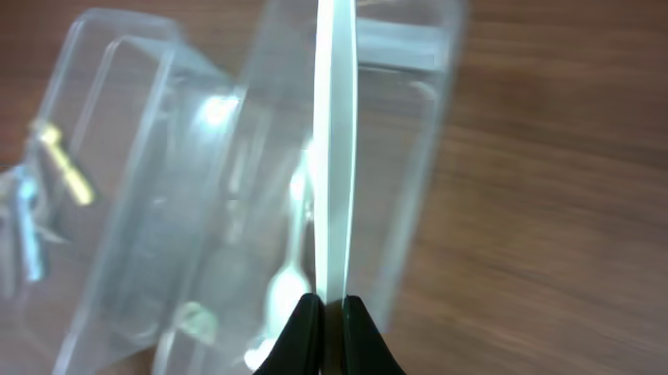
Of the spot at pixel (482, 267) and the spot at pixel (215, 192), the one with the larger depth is the spot at pixel (215, 192).
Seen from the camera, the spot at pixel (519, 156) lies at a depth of 10.1 in.
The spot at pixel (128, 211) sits 15.0 in from the camera.
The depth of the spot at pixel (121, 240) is 14.9 in.
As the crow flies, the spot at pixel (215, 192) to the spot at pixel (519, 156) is 10.9 in.
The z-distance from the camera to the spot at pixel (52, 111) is 18.0 in.
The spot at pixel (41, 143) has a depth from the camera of 17.9 in.
